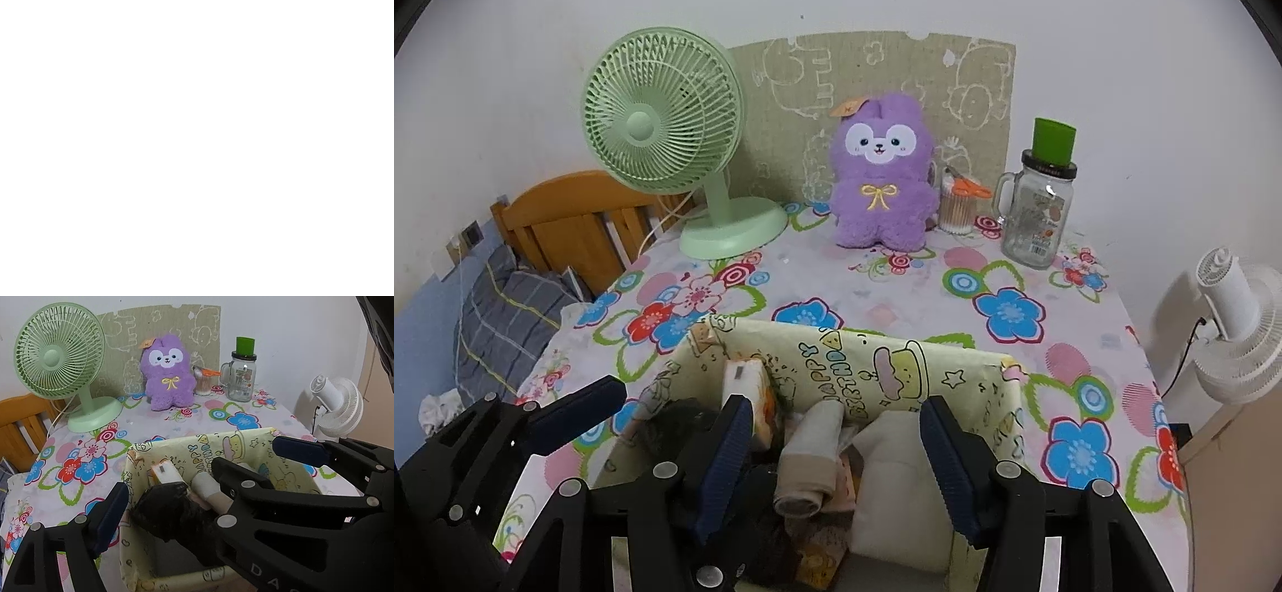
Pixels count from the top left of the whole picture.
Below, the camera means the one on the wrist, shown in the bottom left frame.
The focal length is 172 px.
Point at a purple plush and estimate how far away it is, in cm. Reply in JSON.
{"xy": [169, 375], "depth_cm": 41.4}
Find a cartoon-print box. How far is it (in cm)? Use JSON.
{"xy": [207, 451], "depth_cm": 21.3}
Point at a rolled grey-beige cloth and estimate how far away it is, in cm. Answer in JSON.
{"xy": [207, 487], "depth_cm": 18.9}
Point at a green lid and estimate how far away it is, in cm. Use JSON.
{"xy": [245, 346], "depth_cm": 38.2}
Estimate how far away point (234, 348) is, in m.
0.51
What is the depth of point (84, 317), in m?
0.22
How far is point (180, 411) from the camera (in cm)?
44.4
